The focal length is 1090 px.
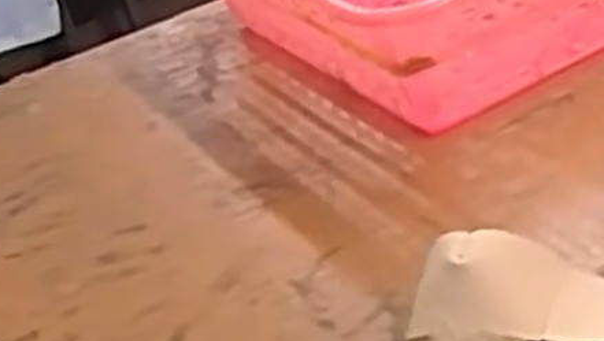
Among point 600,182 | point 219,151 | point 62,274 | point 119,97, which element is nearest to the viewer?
point 600,182

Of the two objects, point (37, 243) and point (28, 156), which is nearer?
point (37, 243)

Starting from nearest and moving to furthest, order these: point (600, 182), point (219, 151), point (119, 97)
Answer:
point (600, 182), point (219, 151), point (119, 97)

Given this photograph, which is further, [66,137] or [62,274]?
[66,137]

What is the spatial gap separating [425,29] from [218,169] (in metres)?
0.20

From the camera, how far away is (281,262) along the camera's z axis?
0.71 m

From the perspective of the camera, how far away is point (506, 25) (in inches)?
29.94

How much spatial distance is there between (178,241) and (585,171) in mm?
280

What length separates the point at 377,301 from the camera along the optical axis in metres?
0.65

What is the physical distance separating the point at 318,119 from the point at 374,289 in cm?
23.4

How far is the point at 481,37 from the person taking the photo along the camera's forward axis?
0.75m

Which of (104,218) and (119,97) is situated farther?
(119,97)

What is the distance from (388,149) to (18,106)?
39.6cm

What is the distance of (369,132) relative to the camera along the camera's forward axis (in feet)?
2.73

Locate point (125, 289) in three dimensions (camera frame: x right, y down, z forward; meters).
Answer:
(-0.114, 0.078, 0.735)

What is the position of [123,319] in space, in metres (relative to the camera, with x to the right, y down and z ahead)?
(-0.111, 0.095, 0.708)

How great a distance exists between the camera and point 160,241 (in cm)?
76.8

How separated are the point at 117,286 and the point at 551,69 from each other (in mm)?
352

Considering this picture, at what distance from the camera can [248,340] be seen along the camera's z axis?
0.65 m

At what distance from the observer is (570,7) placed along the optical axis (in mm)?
785

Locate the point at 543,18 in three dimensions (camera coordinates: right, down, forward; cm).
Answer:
(17.3, -11.0, 78.1)

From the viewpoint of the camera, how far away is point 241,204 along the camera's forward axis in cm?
79.0

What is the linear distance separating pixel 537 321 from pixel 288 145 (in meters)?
0.33
